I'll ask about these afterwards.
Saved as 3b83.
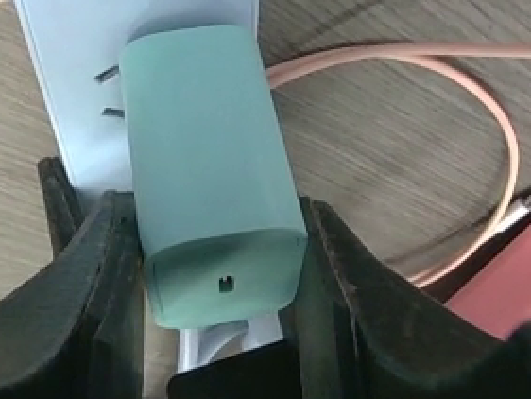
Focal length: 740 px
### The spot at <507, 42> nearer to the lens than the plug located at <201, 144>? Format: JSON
{"answer": false}

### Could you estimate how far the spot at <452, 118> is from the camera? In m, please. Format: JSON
{"answer_m": 0.233}

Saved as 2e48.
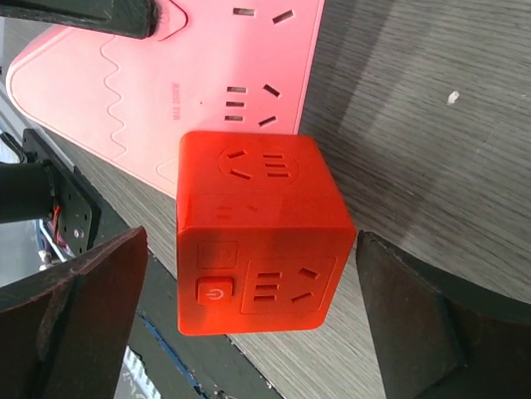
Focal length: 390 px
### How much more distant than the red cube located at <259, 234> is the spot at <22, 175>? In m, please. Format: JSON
{"answer_m": 0.268}

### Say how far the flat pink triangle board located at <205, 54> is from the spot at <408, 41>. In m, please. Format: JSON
{"answer_m": 0.088}

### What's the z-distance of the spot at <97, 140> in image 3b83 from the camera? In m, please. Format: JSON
{"answer_m": 0.166}

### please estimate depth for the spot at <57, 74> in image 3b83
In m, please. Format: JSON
{"answer_m": 0.150}

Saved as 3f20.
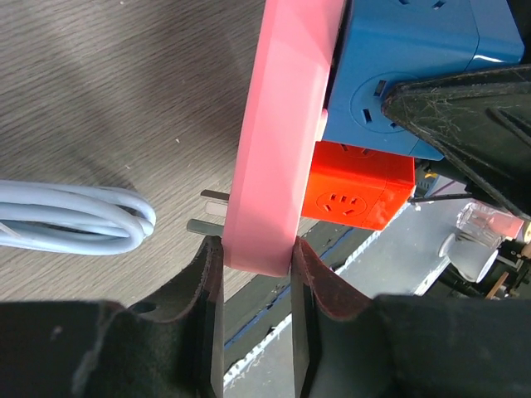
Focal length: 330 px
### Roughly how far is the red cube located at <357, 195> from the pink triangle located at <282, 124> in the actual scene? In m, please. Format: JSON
{"answer_m": 0.081}

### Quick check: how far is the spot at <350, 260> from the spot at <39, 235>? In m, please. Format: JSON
{"answer_m": 0.386}

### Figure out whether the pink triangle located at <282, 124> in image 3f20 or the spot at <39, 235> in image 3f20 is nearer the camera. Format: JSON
{"answer": "pink triangle located at <282, 124> in image 3f20"}

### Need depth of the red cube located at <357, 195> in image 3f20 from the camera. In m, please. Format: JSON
{"answer_m": 0.187}

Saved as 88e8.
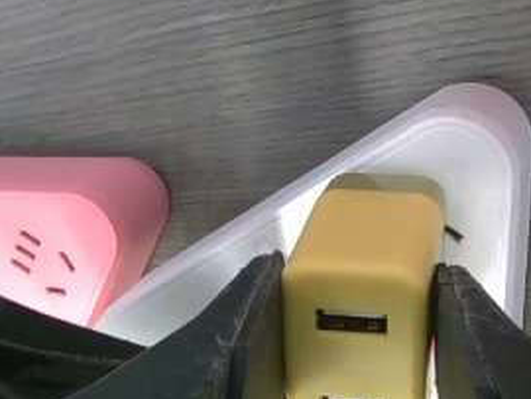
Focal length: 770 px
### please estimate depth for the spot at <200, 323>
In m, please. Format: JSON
{"answer_m": 0.110}

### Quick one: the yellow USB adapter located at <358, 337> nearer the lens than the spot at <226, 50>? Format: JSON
{"answer": true}

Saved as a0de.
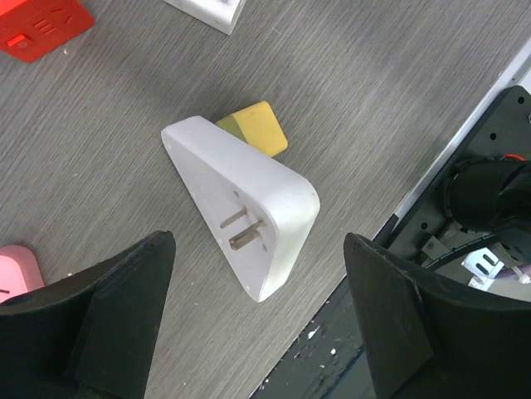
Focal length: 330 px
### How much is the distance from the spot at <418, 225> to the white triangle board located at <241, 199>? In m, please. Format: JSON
{"answer_m": 0.187}

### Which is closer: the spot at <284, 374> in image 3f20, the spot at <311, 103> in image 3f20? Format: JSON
{"answer": "spot at <311, 103> in image 3f20"}

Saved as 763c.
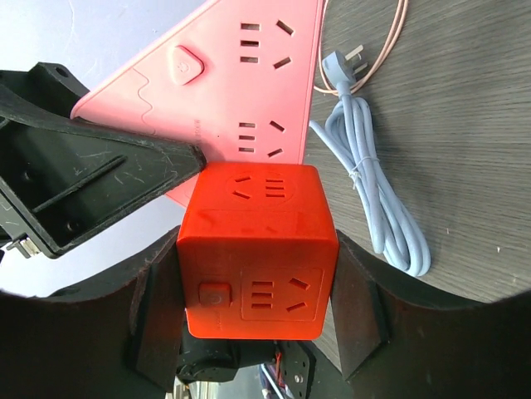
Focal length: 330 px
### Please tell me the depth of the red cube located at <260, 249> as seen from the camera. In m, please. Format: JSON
{"answer_m": 0.114}

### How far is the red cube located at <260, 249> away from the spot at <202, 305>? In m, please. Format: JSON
{"answer_m": 0.034}

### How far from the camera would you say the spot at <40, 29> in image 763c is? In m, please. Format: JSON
{"answer_m": 0.533}

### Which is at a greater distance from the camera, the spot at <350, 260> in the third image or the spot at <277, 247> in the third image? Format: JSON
{"answer": "spot at <350, 260> in the third image"}

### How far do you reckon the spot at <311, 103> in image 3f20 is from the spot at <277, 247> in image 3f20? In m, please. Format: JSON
{"answer_m": 0.058}

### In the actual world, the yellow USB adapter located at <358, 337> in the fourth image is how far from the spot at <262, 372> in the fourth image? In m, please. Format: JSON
{"answer_m": 0.031}

